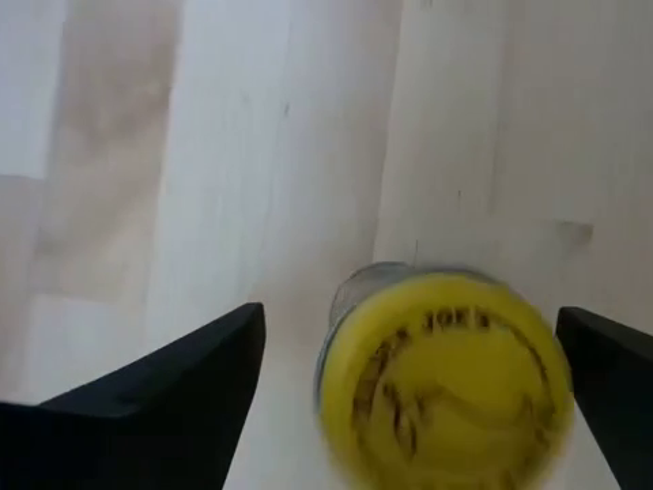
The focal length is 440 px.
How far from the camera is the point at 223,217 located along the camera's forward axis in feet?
0.618

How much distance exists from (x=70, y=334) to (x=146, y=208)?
2.37 inches

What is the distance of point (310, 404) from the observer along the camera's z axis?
7.31 inches

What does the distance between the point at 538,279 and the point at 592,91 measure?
87 mm

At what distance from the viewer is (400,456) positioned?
0.079m

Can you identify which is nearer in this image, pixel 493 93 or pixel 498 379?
pixel 498 379

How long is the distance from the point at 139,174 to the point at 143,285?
0.151ft

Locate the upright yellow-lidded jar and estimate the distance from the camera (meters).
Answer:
(445, 374), 0.079 meters

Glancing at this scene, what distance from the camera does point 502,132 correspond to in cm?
18.6

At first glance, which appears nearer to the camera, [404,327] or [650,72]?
[404,327]

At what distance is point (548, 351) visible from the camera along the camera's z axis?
80 mm

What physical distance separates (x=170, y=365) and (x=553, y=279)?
0.541ft

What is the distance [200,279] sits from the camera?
0.188 metres

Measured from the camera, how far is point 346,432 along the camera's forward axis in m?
0.081

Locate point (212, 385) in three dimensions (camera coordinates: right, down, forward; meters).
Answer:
(-0.020, 0.025, 0.080)

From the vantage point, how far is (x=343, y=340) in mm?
84

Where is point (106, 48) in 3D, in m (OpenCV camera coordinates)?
(-0.092, -0.082, 0.192)
